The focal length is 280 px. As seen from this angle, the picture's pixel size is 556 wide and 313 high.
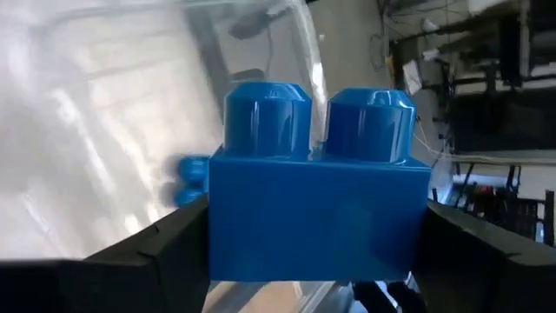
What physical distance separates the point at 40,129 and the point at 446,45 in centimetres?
353.1

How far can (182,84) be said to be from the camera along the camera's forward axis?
31.0cm

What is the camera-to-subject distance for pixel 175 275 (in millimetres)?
66

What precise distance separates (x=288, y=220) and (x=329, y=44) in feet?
6.872

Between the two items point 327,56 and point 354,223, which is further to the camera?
point 327,56

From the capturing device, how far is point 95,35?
250 millimetres

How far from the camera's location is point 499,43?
2435 millimetres

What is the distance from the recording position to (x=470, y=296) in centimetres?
6.6

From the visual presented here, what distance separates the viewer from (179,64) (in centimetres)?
30.8

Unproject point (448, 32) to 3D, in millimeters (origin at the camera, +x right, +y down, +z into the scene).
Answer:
(1709, -1243, 2775)

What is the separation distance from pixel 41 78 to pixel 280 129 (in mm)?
243

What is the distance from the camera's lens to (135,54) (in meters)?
0.275

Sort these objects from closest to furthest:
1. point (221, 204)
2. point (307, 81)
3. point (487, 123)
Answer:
point (221, 204) → point (307, 81) → point (487, 123)

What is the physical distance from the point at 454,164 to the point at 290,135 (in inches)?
197.03

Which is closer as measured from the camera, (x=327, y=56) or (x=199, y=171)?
(x=199, y=171)

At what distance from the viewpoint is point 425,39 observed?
9.815 ft

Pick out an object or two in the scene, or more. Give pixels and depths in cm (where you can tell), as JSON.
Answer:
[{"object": "two-stud blue block", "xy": [317, 209], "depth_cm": 8.4}, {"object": "bin wall", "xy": [261, 52]}]

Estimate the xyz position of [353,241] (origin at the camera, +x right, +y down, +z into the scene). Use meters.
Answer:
(0.024, 0.026, 0.086)
